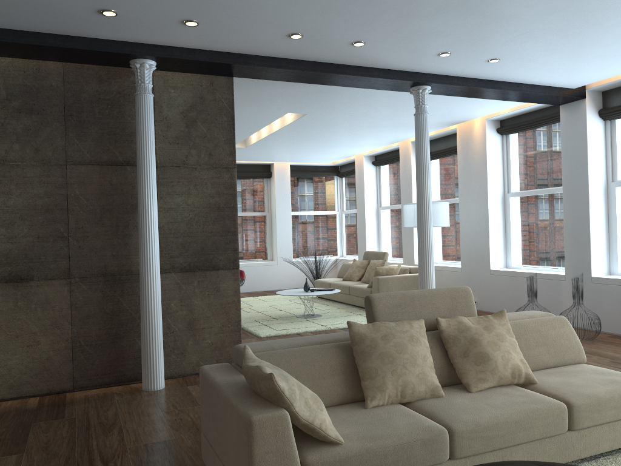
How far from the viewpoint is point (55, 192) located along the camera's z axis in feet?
15.4

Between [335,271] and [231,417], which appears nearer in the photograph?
[231,417]

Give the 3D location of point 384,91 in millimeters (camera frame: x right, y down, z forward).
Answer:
(885, -1694, 6461)

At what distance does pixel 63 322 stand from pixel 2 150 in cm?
156

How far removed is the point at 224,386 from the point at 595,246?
18.7 ft

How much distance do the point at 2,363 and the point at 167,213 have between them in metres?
1.86

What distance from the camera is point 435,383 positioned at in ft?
9.90

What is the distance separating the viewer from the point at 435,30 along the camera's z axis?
4.50 m

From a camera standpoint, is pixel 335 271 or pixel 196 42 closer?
pixel 196 42

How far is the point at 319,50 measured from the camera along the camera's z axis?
490 centimetres

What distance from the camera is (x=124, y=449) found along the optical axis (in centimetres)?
340

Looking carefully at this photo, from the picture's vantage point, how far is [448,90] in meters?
6.07

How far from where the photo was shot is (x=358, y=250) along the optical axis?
12.3 metres

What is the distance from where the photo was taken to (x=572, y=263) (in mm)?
6945

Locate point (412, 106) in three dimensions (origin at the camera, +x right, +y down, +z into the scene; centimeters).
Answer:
(137, -171, 728)

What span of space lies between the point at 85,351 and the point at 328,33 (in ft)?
11.4

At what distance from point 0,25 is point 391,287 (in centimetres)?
635

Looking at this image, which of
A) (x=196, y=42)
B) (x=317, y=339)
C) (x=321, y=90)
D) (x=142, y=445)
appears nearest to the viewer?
(x=317, y=339)

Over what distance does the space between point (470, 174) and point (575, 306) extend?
304cm

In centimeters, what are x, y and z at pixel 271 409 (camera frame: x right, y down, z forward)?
(-16, 75, 230)

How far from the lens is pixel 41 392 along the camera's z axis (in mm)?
4633

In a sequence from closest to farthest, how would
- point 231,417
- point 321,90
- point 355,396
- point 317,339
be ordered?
point 231,417 → point 355,396 → point 317,339 → point 321,90

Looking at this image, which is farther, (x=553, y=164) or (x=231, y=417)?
(x=553, y=164)
